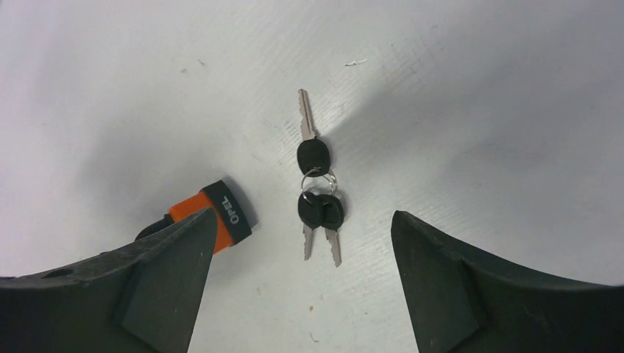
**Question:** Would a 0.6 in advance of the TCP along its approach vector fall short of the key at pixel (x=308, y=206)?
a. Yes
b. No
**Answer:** a

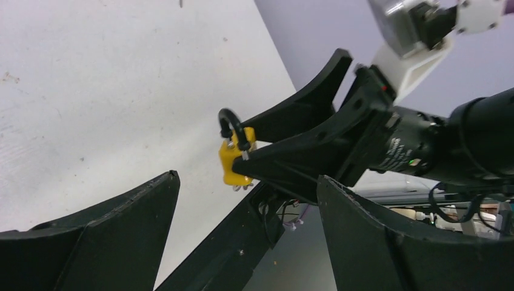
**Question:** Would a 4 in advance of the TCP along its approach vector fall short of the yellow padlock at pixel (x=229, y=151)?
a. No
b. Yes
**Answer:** a

